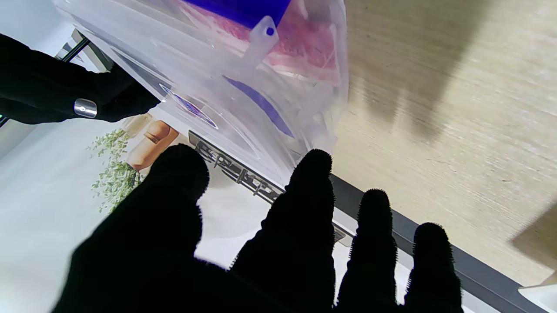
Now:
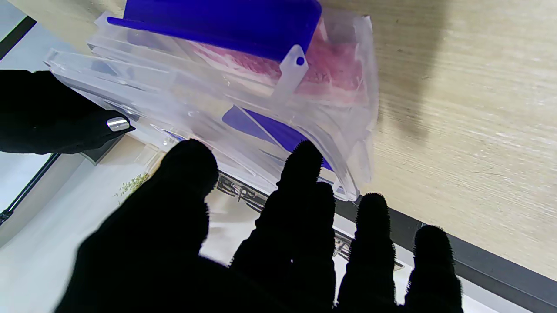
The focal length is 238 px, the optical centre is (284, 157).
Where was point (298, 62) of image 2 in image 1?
[268, 32]
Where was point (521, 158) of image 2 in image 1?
[462, 149]
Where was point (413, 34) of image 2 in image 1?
[379, 23]
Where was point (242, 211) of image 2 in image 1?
[218, 177]
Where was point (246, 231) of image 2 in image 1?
[222, 197]
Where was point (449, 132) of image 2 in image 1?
[406, 119]
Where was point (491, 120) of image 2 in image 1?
[440, 111]
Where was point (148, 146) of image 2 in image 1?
hidden
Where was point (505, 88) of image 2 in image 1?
[450, 83]
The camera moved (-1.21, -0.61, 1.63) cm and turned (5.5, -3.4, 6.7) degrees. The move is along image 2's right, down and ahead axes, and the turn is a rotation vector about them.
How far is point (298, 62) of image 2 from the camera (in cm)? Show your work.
Match in image 1: (268, 32)
Lens distortion: small
Corrected for the turn = (268, 32) rotated by (-5.5, 3.4, -6.7) degrees = (270, 62)
Parallax in x = 270 - 298 = -28 px
Pixels from centre = 270 - 284 = -14 px
Depth = (focal length * move right - pixels from centre * move ahead) / parallax = (238 * (-1.21) - (-14) * 1.63) / (-28) = (-287.98 - (-22.82)) / (-28) = -265.16 / (-28) = 9.5 cm
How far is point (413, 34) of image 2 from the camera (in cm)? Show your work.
Match in image 1: (379, 23)
Lens distortion: small
Corrected for the turn = (379, 23) rotated by (-5.5, 3.4, -6.7) degrees = (376, 38)
Parallax in x = 376 - 413 = -37 px
Pixels from centre = 376 - 284 = 92 px
Depth = (focal length * move right - pixels from centre * move ahead) / parallax = (238 * (-1.21) - 92 * 1.63) / (-37) = (-287.98 - 149.96) / (-37) = -437.94 / (-37) = 11.8 cm
